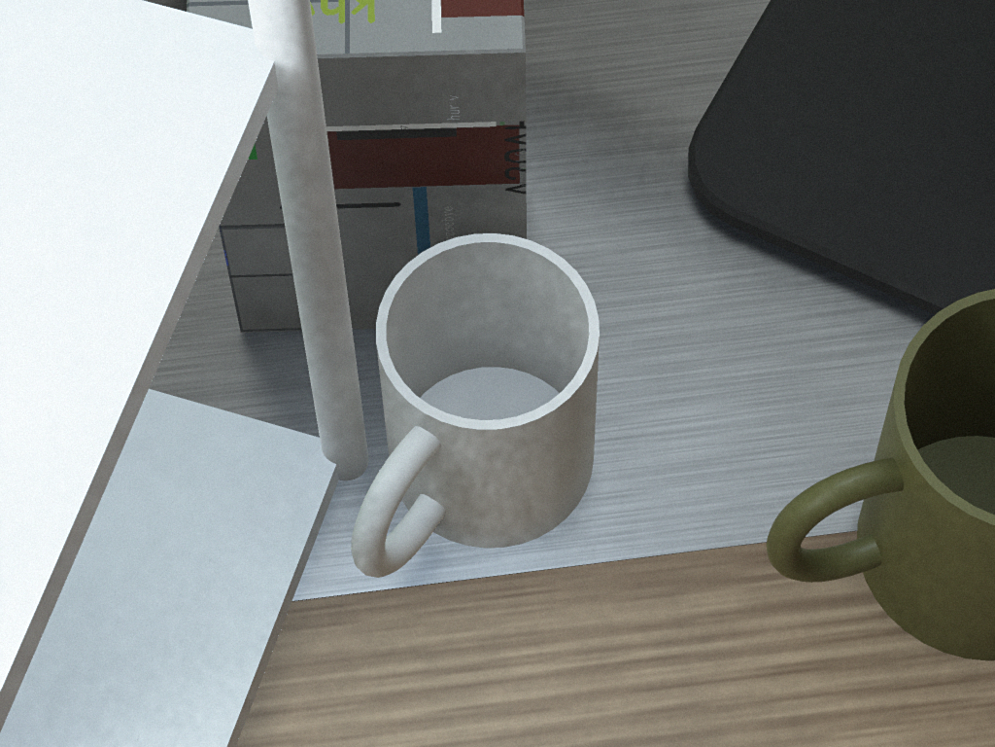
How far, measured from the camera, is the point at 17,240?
59.5 cm

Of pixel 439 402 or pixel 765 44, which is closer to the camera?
pixel 439 402

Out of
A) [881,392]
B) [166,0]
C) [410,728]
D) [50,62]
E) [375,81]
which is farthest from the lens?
[166,0]

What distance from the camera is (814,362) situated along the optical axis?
33.07 inches

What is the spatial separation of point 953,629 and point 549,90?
240 millimetres

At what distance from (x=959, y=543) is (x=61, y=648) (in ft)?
0.886

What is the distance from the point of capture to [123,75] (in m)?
0.617

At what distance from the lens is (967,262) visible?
845 millimetres

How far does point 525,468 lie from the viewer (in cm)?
76.4

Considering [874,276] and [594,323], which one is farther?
[874,276]

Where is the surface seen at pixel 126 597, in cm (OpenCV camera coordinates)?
(-11.3, 6.8, 79.2)

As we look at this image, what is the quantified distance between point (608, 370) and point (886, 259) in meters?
0.098

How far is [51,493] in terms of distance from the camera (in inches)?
22.26

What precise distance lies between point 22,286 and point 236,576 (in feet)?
0.730

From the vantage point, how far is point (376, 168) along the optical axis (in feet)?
2.498

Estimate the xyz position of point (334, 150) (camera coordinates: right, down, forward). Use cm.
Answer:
(-4.7, -6.5, 75.2)

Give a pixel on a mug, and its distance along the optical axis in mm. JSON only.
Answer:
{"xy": [910, 510], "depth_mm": 737}

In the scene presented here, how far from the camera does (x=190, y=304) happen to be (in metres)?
0.853
